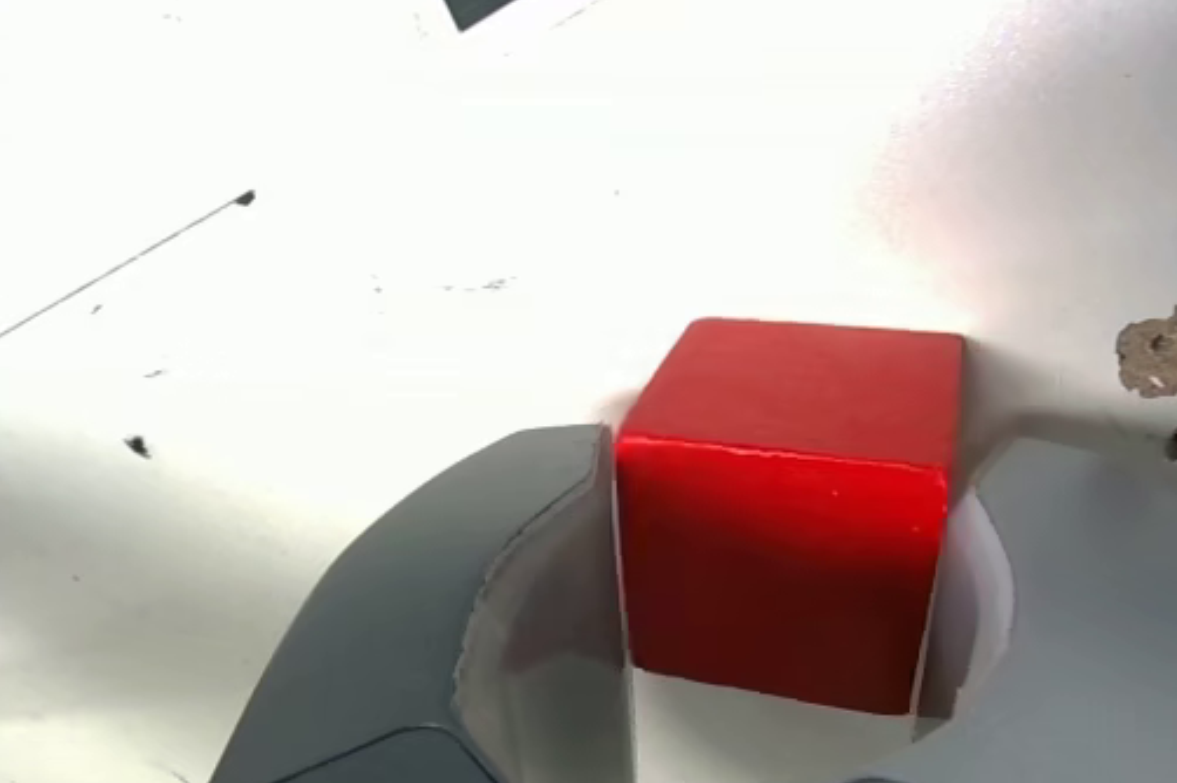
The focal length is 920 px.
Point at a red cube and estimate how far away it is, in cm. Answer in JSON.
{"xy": [784, 453], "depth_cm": 10.7}
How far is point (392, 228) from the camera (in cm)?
15.3
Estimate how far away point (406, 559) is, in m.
0.097
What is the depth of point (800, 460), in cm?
10.6
